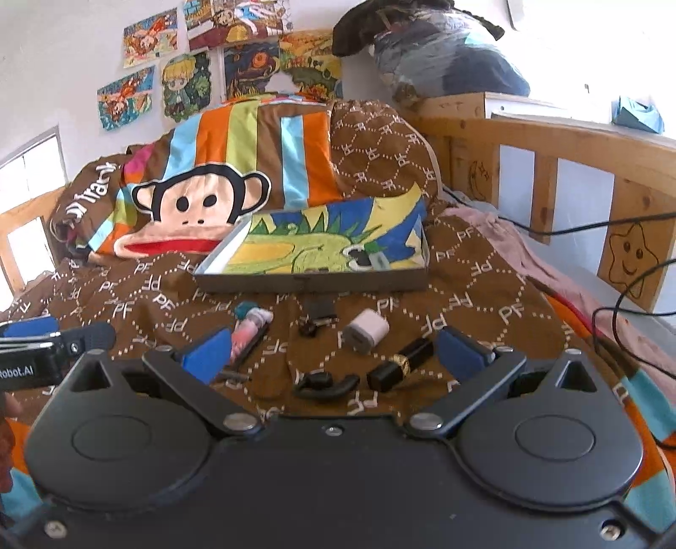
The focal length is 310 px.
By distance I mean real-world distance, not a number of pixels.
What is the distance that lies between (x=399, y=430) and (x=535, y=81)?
223.7 centimetres

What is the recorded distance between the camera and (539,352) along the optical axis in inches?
11.60

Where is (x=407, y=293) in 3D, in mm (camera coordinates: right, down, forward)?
(104, 28, 477)

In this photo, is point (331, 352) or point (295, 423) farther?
point (331, 352)

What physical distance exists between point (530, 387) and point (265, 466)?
0.074 meters

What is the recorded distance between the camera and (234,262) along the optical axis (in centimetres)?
63.7

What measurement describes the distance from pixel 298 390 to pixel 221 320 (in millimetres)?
198

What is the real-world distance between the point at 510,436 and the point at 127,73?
276.2cm

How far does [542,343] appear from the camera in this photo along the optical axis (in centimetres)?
30.4

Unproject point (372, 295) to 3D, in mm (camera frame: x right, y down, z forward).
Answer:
(52, 32, 483)

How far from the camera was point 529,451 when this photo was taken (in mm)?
46

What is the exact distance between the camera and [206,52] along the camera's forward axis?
1702mm

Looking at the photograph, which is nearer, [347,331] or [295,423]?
[295,423]

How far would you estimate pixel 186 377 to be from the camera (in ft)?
0.241

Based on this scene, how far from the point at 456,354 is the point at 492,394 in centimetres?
4.4

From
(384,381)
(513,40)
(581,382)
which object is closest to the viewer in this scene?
(581,382)

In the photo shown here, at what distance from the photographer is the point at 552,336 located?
30.3 cm

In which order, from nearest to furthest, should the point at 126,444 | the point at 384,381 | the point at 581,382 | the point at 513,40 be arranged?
the point at 126,444
the point at 581,382
the point at 384,381
the point at 513,40

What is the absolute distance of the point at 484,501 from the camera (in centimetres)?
3.8

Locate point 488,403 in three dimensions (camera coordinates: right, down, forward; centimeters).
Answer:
(3.6, 3.1, 6.7)

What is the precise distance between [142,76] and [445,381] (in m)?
2.613

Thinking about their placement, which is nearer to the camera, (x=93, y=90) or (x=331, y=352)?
(x=331, y=352)

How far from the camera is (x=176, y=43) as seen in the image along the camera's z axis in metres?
1.640
